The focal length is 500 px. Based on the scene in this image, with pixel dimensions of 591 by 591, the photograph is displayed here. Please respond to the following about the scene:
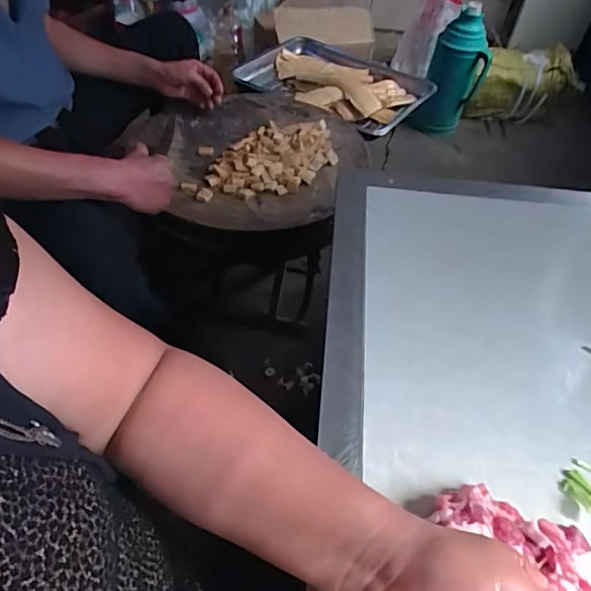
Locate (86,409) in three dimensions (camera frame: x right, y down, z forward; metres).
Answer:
(-0.124, 0.067, 0.292)

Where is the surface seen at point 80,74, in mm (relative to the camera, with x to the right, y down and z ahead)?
(-408, -420, 938)

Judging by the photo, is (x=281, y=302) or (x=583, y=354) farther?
(x=281, y=302)

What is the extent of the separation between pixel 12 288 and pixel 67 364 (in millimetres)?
57

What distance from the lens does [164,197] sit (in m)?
0.70

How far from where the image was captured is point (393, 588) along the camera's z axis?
26.6cm

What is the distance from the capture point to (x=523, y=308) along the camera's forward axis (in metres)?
0.55

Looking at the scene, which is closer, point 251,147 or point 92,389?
point 92,389

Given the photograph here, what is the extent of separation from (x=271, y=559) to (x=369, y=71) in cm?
118.9

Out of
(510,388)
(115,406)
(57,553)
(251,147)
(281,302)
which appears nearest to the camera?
(57,553)

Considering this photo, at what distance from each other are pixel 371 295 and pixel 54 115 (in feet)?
2.03

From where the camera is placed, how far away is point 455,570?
255 millimetres

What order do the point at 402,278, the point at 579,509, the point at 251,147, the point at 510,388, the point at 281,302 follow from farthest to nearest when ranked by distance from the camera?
the point at 281,302
the point at 251,147
the point at 402,278
the point at 510,388
the point at 579,509

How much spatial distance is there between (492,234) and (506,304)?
0.10m

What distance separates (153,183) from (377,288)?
352mm

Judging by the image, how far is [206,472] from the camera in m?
0.31

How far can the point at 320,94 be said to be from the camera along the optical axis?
3.676ft

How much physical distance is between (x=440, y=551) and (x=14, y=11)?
86.6cm

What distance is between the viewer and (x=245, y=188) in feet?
2.85

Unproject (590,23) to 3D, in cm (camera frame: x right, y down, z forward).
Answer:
(95.6, -88.3, 168.8)

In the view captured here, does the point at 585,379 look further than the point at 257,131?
No

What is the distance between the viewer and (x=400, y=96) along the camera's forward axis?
1184mm

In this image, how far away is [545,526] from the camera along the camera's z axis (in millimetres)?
368
